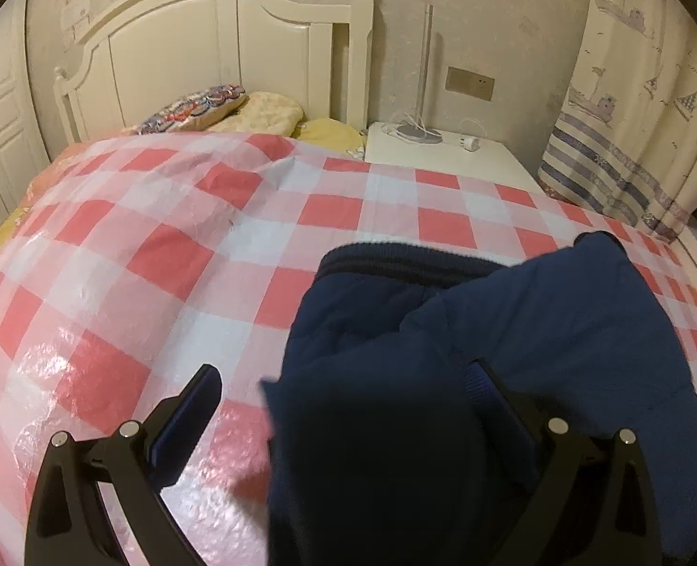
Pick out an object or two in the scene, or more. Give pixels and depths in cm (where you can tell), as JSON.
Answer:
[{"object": "dark blue padded garment", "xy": [509, 333]}, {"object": "white nightstand", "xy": [437, 152], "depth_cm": 76.9}, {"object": "white headboard", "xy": [201, 62], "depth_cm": 73.5}, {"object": "striped curtain", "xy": [618, 171]}, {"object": "red-and-white checked sheet", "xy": [152, 238], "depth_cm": 19.9}]

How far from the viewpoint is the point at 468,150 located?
80.2 centimetres

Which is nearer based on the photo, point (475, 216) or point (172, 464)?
point (172, 464)

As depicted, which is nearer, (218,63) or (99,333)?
(99,333)

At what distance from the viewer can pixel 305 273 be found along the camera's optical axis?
0.227 m

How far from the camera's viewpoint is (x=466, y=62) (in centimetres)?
72.7

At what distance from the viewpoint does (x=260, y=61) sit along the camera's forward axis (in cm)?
75.2

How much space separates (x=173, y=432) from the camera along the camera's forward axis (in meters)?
0.064

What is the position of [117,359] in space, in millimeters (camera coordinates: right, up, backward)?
(-147, -49, -141)

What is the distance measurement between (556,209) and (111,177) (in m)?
0.562

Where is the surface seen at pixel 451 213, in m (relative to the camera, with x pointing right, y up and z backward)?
(0.109, 0.074, -0.294)

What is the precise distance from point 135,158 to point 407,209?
317 mm

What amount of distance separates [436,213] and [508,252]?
0.277 ft

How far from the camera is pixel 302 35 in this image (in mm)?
682

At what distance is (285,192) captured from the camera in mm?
300

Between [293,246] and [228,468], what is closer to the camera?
[228,468]

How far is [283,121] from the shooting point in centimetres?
74.6

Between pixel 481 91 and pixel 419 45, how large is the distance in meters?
0.270
